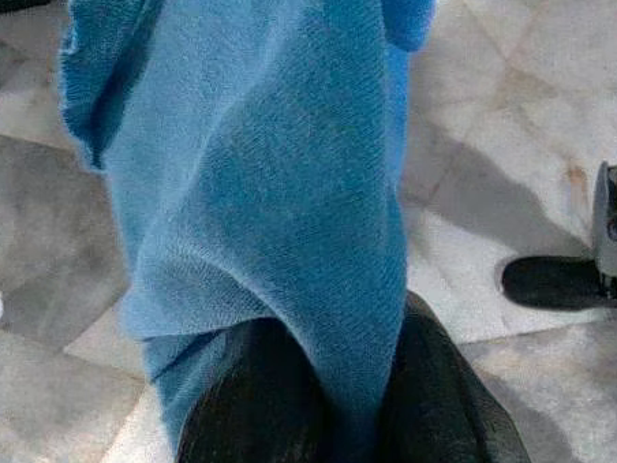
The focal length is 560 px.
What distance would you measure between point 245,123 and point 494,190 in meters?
0.73

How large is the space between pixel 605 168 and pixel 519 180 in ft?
1.08

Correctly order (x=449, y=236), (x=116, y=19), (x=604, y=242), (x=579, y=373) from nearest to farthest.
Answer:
(x=116, y=19)
(x=604, y=242)
(x=579, y=373)
(x=449, y=236)

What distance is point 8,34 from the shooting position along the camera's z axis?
3.195ft

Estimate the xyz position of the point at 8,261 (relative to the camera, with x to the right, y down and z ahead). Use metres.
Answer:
(-0.473, 0.048, 0.847)

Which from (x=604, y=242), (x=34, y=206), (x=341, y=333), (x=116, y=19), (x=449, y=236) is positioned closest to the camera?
(x=341, y=333)

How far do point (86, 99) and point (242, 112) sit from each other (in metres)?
0.08

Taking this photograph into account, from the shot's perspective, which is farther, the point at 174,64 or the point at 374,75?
the point at 174,64

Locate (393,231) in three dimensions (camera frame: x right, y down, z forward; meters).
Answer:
(0.011, 0.000, 0.068)

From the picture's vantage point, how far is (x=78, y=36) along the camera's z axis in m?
0.12

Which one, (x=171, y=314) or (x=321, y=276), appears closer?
(x=321, y=276)

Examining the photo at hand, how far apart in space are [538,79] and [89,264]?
2.339 feet

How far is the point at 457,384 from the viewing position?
0.07m

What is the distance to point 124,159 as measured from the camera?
141mm

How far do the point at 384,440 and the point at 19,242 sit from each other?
36.10 inches

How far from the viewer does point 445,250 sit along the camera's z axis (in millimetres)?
741

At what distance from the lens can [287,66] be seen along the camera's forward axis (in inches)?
2.79

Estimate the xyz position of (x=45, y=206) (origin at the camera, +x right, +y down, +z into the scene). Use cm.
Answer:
(-42.1, -3.9, 86.5)

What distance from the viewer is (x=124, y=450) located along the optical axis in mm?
733

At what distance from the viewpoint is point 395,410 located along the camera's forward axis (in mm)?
64

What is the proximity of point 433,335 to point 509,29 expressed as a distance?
0.87 meters

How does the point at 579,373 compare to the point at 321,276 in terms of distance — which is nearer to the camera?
the point at 321,276

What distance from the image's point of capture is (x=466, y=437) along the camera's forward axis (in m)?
0.06
